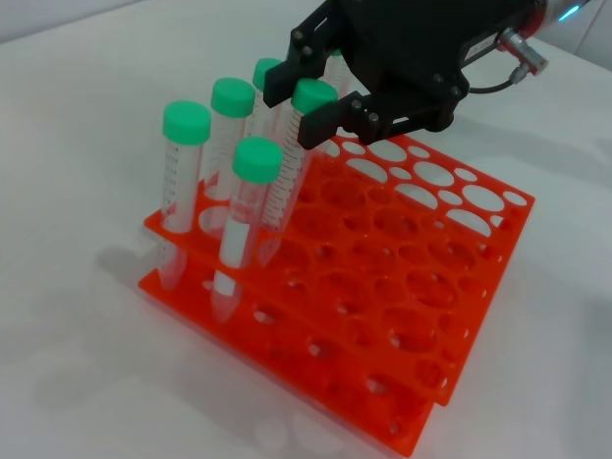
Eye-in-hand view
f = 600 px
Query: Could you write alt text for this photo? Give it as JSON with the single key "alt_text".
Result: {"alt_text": "A black gripper reaching for a green-capped tube in a red rack on a white surface"}
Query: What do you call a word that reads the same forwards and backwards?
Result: A palindrome
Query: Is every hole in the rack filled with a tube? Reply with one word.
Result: No
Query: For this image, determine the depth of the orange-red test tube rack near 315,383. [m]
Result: approximately 0.307 metres
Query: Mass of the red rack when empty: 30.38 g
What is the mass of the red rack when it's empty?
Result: The empty red rack has a mass of 30.38 g.
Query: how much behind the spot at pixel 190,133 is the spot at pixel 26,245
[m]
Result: approximately 0.073 metres
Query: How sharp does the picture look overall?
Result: Slightly soft and hazy
